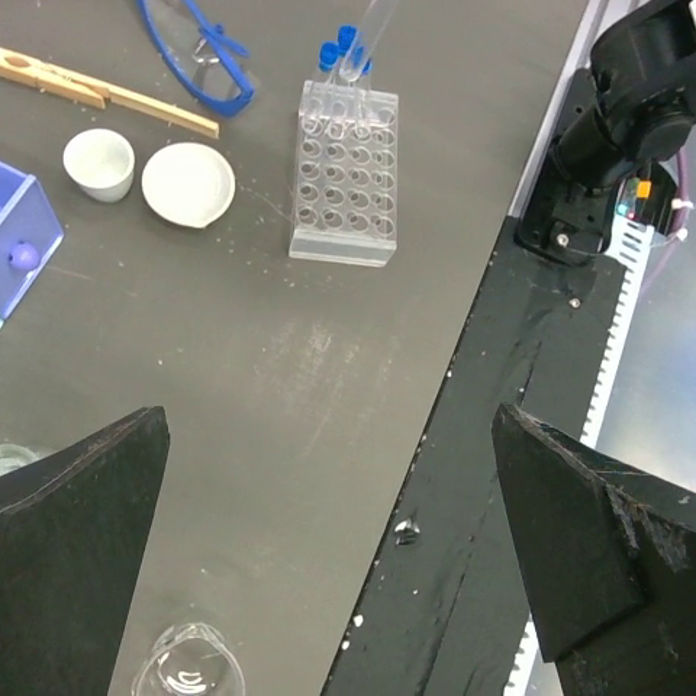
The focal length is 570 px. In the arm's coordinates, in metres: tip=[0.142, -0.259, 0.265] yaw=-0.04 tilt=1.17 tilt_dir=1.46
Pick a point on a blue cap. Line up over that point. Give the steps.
Blue cap: at (331, 50)
Going straight down, the gripper lands at: (271, 483)
Error right in the image ≈ 0.027 m
Error up in the image ≈ 0.278 m
Image right, in the arm's axes = (cos(yaw), sin(yaw)) = (cos(-0.04), sin(-0.04)) = (0.999, -0.040)
Image up, in the arm's axes = (-sin(yaw), cos(yaw)) = (0.040, 0.999)
Move = error right × image right + error up × image up = 0.027 × (0.999, -0.040) + 0.278 × (0.040, 0.999) = (0.038, 0.277) m
Goal = tip + move = (0.142, -0.259) + (0.038, 0.277) = (0.180, 0.018) m
Length of the move = √(0.038² + 0.277²) = 0.280 m
Lined up before moving (within 0.02 m)? 0.280 ≥ 0.02, so no
